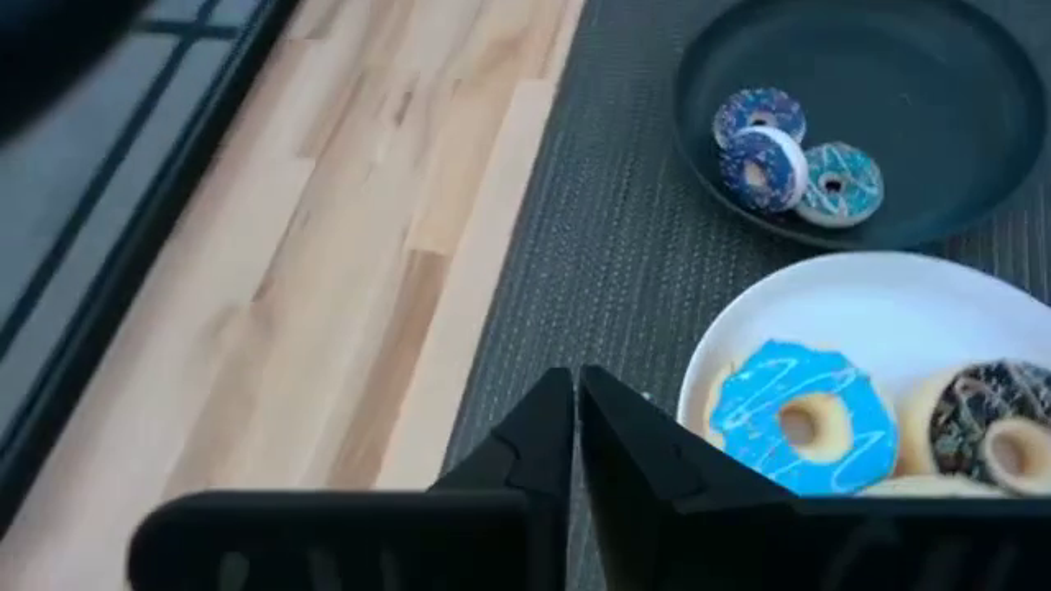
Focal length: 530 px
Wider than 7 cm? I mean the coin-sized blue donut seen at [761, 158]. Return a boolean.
false
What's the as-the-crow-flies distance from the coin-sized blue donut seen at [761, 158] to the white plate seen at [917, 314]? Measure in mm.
about 111 mm
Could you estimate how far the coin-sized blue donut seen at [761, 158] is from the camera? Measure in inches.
about 10.9 in
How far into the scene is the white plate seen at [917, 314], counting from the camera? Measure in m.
about 0.266 m
